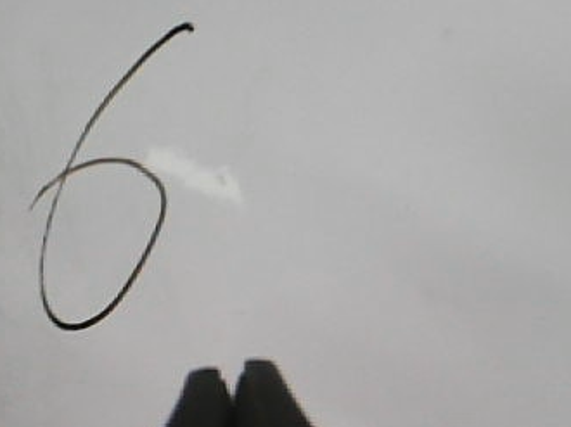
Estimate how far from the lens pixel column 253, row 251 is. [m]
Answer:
Approximately 0.29 m
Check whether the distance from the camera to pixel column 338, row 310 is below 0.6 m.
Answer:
Yes
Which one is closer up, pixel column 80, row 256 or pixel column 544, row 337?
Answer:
Pixel column 544, row 337
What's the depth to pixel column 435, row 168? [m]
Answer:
Approximately 0.26 m
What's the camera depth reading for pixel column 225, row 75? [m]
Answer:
Approximately 0.30 m
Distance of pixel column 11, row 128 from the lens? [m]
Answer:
Approximately 0.34 m
